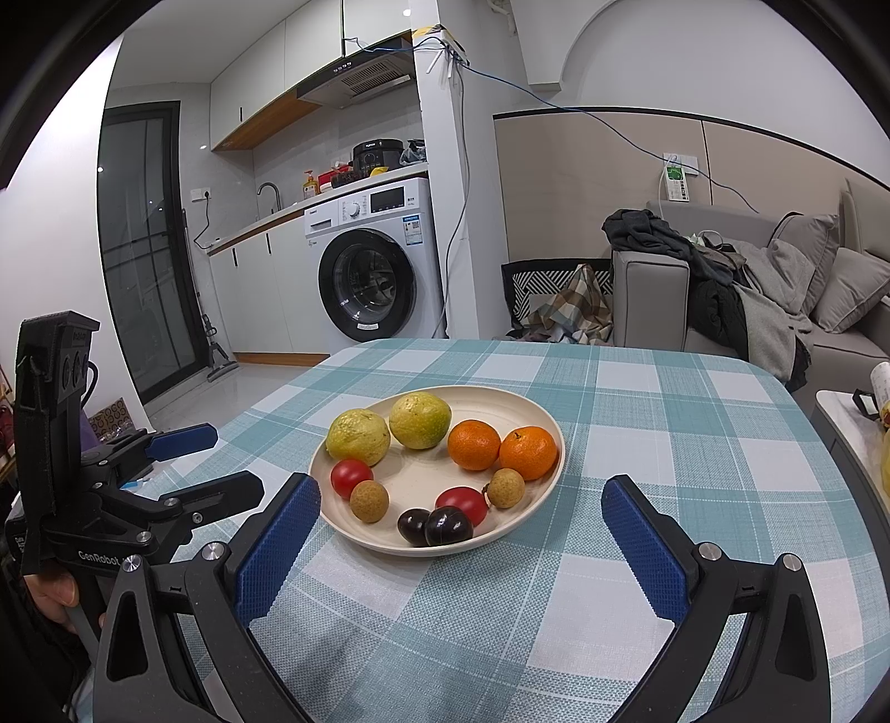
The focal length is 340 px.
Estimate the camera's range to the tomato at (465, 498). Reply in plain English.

It's 19.6 cm away.

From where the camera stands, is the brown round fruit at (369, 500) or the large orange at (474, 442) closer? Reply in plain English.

The brown round fruit is closest.

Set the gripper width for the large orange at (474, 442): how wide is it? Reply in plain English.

Maybe 3.8 cm.

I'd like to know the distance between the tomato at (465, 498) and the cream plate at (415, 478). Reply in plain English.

Around 7.0 cm.

